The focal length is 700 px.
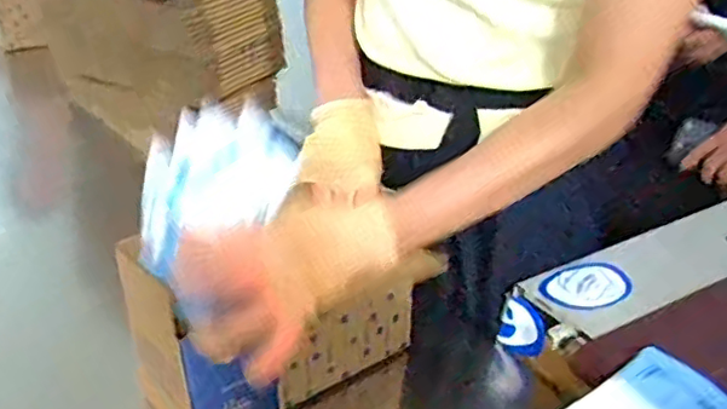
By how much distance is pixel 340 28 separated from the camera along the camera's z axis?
29.62 inches

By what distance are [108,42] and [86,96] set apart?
13.1 cm

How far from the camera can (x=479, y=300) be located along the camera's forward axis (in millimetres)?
748

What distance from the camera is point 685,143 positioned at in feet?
3.920

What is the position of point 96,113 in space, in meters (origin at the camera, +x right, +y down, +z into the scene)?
(-0.456, -0.154, 1.161)

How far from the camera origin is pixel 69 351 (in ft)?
6.084

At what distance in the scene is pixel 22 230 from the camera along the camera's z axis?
2128mm

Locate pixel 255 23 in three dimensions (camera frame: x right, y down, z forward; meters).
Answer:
(-0.166, -0.272, 1.061)

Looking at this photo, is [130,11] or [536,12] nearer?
[536,12]

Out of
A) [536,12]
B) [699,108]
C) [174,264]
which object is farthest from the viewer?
[699,108]

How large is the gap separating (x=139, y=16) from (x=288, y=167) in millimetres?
621

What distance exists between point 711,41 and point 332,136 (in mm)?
620

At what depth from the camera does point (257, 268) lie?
510mm

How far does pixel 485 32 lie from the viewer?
0.617 metres

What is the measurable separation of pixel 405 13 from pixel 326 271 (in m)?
0.261

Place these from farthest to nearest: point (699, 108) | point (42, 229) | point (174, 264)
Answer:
1. point (42, 229)
2. point (699, 108)
3. point (174, 264)

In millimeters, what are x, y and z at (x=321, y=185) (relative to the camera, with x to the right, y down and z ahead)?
(-43, -17, 675)

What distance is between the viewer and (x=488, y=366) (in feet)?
2.524

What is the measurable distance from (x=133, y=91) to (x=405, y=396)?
0.657 metres

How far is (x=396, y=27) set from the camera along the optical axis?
66.3 cm

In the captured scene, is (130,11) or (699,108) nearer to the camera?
(130,11)

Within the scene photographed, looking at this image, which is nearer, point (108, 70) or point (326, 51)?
point (326, 51)

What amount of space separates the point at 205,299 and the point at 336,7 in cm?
37.7
